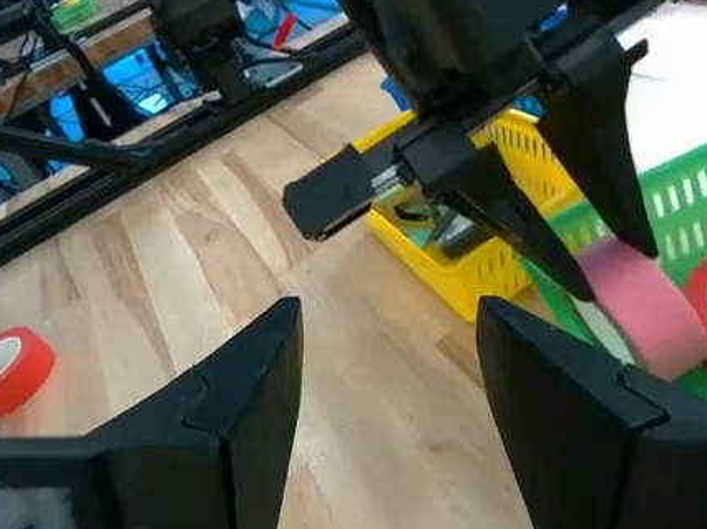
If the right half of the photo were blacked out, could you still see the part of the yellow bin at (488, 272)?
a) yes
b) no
b)
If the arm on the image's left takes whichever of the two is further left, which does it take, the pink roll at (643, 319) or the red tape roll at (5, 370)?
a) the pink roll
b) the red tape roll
b)
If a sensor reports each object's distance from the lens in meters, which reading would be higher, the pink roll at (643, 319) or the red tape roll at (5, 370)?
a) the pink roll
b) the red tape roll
b)
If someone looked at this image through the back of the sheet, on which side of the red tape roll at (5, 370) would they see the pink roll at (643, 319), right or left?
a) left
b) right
a)
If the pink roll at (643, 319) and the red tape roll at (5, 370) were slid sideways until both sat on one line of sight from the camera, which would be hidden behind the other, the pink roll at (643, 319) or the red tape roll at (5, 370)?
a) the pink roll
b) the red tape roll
b)
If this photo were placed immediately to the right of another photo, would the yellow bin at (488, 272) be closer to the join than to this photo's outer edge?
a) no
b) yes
a)
